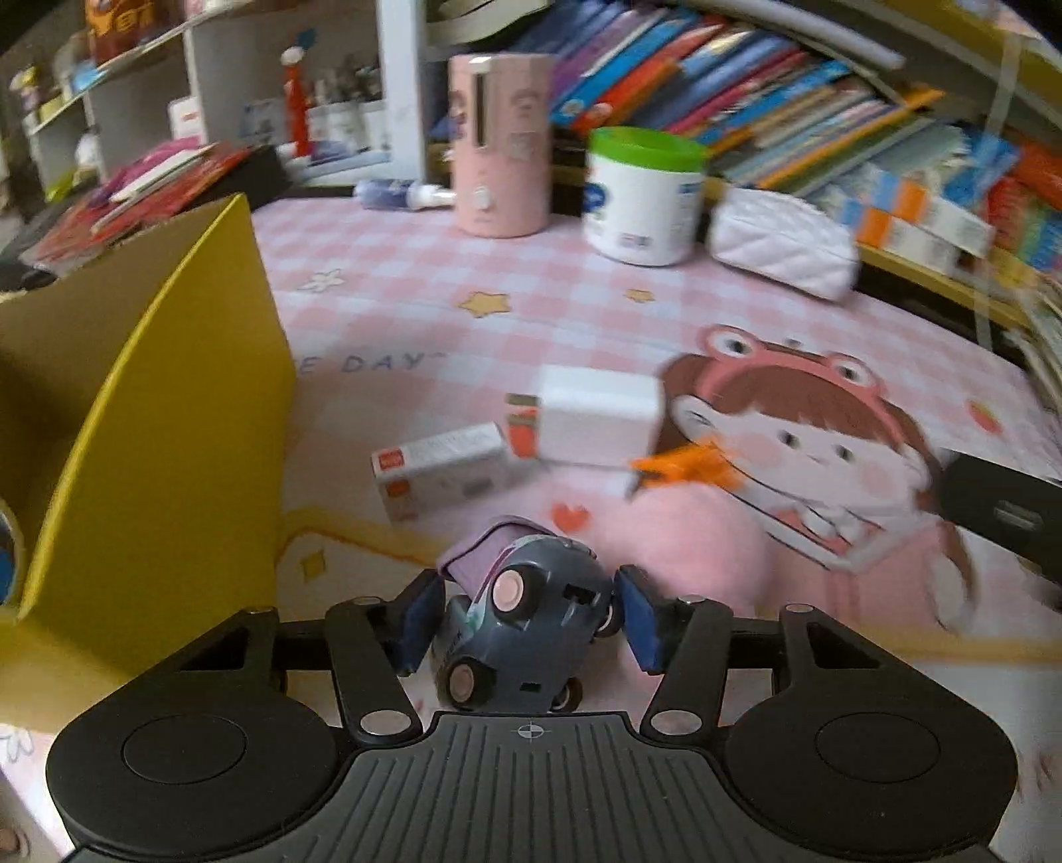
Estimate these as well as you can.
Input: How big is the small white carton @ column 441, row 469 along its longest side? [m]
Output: 0.056
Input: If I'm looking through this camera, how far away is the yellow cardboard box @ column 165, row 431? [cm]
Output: 11.7
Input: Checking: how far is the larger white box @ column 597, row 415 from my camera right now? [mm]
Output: 206
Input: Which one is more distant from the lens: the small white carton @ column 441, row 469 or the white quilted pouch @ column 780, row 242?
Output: white quilted pouch
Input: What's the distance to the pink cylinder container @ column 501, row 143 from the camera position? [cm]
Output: 33.5
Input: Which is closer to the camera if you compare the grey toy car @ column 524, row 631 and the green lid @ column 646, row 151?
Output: grey toy car
